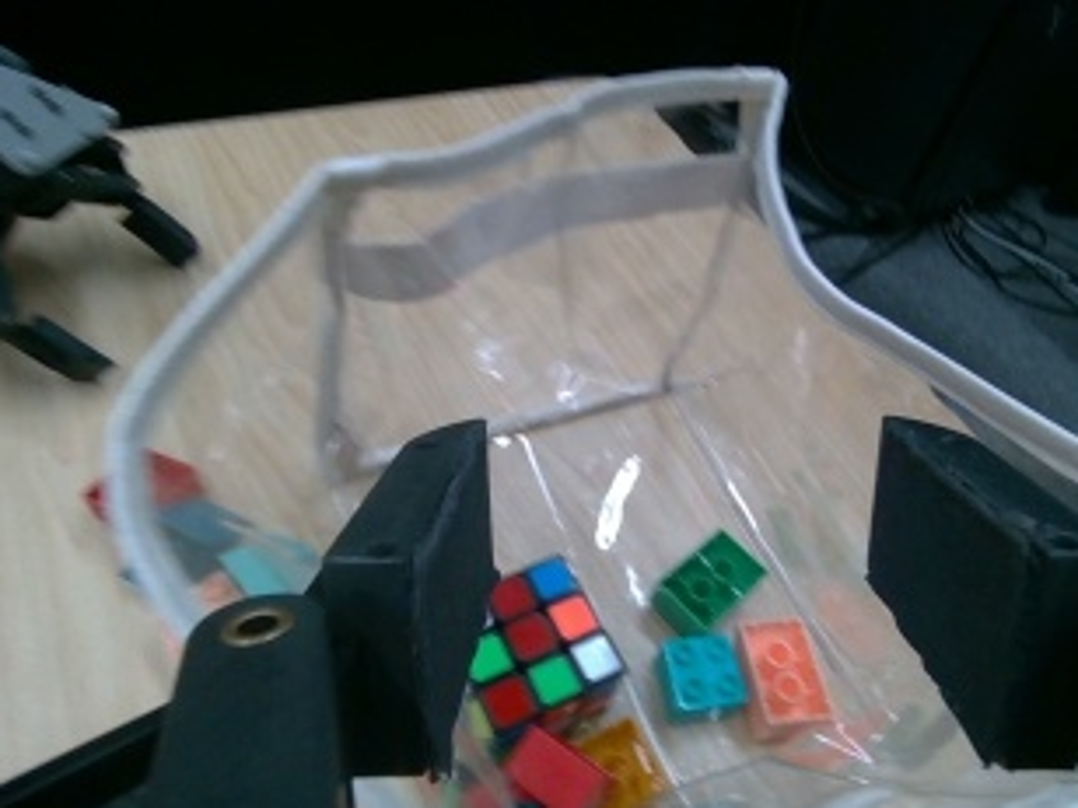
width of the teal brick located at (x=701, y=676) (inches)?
1.4 inches.
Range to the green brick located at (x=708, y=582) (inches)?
14.1 inches.
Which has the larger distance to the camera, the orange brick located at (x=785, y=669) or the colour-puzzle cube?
The orange brick.
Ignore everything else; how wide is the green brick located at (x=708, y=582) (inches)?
1.2 inches.
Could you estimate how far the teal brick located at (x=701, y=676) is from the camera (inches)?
12.9 inches.
